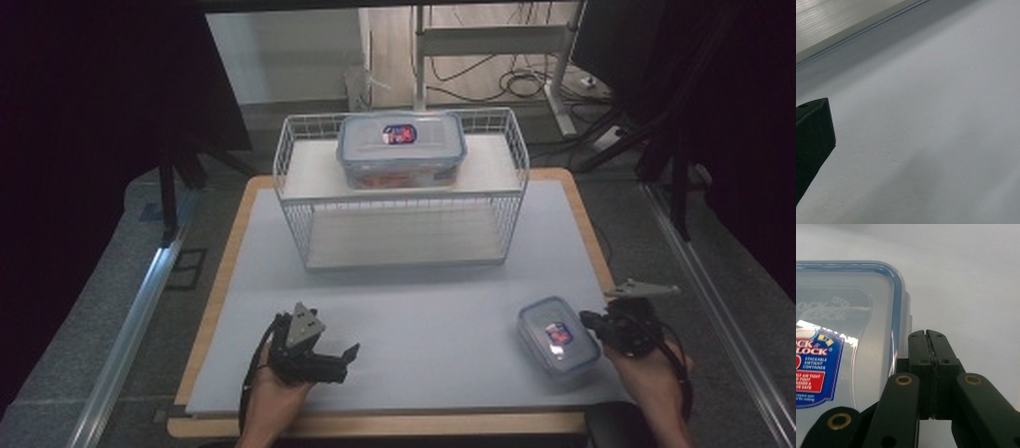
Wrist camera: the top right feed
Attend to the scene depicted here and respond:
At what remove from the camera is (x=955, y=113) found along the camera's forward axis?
0.558 feet

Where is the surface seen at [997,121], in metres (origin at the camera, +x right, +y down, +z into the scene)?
(0.073, 0.008, 0.163)

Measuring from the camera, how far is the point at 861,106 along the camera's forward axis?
18.0 centimetres

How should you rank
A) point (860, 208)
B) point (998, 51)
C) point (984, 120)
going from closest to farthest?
1. point (860, 208)
2. point (984, 120)
3. point (998, 51)

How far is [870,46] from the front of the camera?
0.735 ft

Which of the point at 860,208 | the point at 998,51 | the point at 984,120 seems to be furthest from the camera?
the point at 998,51

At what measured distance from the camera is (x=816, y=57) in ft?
0.715

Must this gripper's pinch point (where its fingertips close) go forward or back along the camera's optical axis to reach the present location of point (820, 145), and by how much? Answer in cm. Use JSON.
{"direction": "back", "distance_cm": 2.8}

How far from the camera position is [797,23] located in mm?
230

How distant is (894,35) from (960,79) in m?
0.095

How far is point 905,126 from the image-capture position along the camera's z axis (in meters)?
0.166

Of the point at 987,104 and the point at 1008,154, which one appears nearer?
the point at 1008,154

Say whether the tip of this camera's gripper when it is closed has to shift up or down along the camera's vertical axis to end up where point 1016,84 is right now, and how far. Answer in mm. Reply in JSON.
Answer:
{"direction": "up", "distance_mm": 28}

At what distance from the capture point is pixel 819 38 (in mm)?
213

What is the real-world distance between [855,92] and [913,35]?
0.097 meters

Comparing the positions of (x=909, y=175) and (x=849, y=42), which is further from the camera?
(x=849, y=42)

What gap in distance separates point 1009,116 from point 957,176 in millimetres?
69

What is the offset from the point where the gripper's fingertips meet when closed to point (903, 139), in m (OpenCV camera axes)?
(-0.017, 0.020, 0.049)

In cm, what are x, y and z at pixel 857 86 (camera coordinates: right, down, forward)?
(-4.8, -2.4, 19.3)

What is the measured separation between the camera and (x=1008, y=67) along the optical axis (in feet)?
0.639

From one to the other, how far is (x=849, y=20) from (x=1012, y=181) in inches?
8.77

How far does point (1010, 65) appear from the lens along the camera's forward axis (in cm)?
19.6

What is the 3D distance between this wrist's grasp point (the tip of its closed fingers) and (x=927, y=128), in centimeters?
5.4

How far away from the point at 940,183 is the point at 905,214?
0.101 feet

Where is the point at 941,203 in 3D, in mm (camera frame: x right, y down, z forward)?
(22, 60, 132)

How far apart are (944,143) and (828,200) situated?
0.300 ft
